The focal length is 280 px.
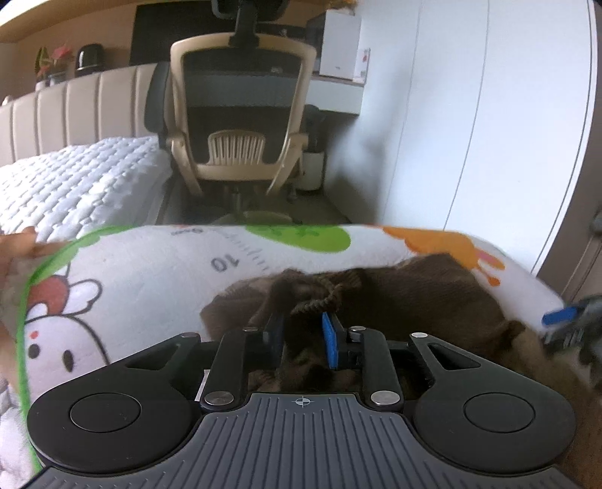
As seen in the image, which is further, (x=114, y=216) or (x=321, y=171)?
(x=321, y=171)

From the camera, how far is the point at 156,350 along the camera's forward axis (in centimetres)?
7.7

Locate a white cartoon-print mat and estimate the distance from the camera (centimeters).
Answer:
(157, 278), 25.9 centimeters

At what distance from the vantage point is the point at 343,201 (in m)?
1.669

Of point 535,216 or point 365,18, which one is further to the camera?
point 365,18

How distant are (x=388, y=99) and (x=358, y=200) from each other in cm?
58.1

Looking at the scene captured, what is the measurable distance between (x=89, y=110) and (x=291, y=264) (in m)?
1.437

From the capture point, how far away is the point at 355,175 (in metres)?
1.494

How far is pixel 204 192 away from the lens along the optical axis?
0.998 metres

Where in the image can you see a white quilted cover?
(75, 180)

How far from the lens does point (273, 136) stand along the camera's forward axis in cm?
91.8

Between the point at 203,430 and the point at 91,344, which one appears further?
the point at 91,344

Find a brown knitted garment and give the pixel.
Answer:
(406, 296)

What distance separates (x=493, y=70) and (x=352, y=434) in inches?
37.05

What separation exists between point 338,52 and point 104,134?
127.4 cm

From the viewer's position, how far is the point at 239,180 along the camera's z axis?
0.961 m

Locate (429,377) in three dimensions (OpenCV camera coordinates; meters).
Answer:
(0.034, 0.036, 0.065)

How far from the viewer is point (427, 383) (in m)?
0.065

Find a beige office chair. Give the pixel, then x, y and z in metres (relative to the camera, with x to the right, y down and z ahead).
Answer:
(241,123), at (-0.209, -0.418, 0.885)

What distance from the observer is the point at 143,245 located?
0.300m

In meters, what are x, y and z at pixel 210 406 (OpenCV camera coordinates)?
(-0.021, 0.037, 0.055)
